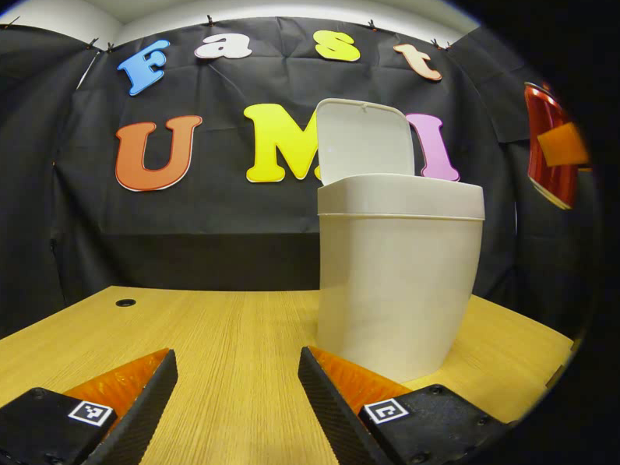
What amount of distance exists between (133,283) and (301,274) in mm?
497

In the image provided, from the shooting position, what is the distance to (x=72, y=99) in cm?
48.4

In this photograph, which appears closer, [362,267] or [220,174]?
[362,267]

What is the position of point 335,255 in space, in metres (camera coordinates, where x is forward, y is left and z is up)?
(0.296, -0.031, -0.030)

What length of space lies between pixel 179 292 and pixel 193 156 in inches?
17.54

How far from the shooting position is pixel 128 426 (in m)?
0.043

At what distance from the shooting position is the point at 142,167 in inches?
23.08

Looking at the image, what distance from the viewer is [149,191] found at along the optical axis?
23.23 inches

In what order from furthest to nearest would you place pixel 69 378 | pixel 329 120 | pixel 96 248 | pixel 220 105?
1. pixel 220 105
2. pixel 96 248
3. pixel 329 120
4. pixel 69 378

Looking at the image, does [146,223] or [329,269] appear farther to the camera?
[146,223]

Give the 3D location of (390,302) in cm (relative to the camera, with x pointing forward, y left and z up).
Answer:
(24.0, -8.7, -7.8)

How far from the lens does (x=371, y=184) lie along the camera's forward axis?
227 millimetres

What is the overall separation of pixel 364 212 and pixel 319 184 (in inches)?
19.58

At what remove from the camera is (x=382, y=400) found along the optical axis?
0.083 meters

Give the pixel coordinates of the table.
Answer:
(213, 331)

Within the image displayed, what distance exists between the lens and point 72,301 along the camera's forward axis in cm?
49.1

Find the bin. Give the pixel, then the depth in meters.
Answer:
(398,276), 0.237 meters

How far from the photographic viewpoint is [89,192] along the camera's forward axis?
20.54 inches

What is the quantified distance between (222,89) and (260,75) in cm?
14.6
